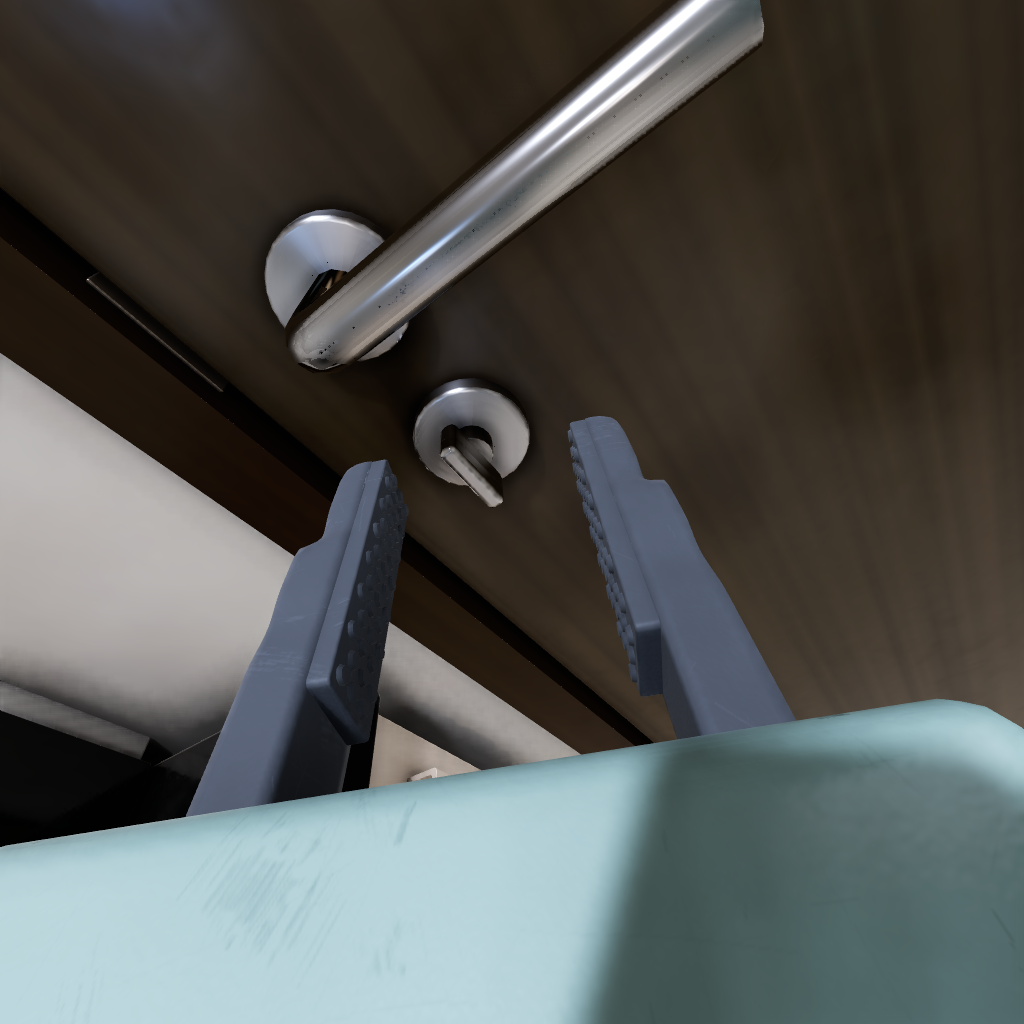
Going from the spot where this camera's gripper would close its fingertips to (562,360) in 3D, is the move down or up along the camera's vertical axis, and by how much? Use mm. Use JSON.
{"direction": "up", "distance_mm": 46}

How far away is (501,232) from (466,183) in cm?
1.3

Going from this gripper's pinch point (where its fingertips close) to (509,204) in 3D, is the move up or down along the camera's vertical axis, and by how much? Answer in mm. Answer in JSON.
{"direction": "up", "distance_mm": 55}

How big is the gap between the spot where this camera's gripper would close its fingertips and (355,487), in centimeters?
3.6

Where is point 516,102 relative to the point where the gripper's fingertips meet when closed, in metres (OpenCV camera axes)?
(0.008, -0.111, 0.033)

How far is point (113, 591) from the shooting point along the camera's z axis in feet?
0.992

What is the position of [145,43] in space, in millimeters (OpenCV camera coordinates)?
(-105, -134, 152)

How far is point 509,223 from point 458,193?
0.045 feet

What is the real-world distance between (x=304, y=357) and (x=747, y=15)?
0.126 meters

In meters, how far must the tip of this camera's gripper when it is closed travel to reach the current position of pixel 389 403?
0.112

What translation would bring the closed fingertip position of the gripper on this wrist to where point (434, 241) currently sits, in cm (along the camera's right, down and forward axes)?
(-1.2, -4.8, -0.4)

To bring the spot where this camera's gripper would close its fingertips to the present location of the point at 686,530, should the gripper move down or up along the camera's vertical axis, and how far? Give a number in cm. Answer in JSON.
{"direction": "down", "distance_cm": 2.0}

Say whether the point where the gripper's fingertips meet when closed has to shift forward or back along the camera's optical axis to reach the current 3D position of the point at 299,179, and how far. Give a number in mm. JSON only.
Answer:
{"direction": "forward", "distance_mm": 42}

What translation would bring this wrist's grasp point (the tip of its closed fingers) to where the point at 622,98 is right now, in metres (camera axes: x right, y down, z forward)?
(0.031, -0.071, -0.020)

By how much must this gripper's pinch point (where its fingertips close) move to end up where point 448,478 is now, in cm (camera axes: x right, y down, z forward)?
(-2.3, 0.2, 11.5)

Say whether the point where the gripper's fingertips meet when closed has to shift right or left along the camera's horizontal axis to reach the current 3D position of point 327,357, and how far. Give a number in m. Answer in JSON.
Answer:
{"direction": "left", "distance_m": 0.044}

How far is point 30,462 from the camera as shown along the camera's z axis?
0.245 metres

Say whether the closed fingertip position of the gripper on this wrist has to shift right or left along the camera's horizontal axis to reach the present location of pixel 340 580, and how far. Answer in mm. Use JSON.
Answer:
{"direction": "left", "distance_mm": 21}

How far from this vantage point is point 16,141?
6.48 inches

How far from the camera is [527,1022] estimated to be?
0.096 feet
